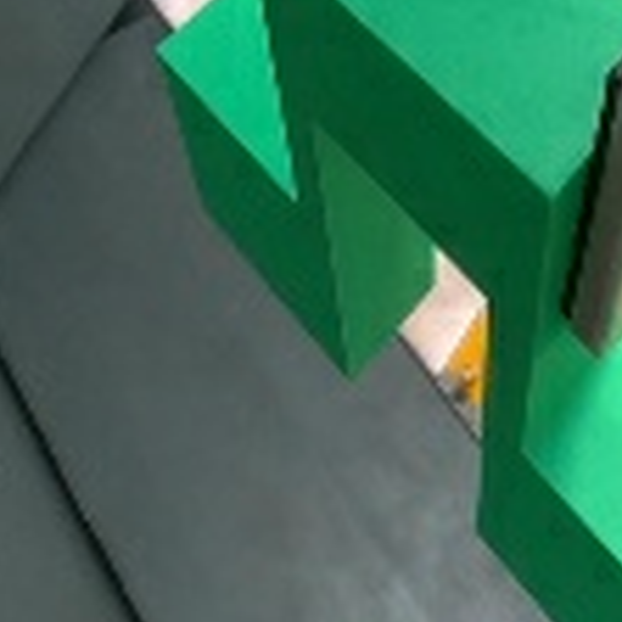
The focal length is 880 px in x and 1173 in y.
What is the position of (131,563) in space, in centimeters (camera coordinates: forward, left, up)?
(48.0, 9.5, -10.1)

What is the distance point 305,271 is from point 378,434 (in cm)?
32.3

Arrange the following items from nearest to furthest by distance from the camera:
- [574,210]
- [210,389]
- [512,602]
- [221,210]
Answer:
[574,210], [221,210], [512,602], [210,389]

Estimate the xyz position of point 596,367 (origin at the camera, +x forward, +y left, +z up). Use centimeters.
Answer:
(15.7, -5.3, -0.8)

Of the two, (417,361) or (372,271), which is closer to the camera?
(372,271)

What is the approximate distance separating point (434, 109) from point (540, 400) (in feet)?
0.15

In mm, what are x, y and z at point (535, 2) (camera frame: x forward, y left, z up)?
(124, -32, 33)

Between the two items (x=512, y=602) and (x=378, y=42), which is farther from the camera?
(x=512, y=602)

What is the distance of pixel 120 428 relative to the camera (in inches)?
20.33

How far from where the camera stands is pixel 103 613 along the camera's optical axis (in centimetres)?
46.4

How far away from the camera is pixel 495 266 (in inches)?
5.05

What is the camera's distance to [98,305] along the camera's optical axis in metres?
0.55

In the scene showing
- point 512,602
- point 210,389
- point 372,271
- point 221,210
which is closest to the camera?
point 372,271

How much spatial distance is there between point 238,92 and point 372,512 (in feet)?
1.05

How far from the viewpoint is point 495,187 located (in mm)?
119

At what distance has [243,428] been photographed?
51.5 centimetres

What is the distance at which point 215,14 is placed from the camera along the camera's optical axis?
209 mm

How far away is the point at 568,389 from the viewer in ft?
0.50

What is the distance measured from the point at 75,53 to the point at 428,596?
0.38 metres

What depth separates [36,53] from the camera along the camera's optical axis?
61.3 cm

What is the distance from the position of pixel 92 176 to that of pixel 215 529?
0.700 feet

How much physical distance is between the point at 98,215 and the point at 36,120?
0.250ft

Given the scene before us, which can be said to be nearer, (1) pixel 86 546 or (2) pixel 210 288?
(1) pixel 86 546
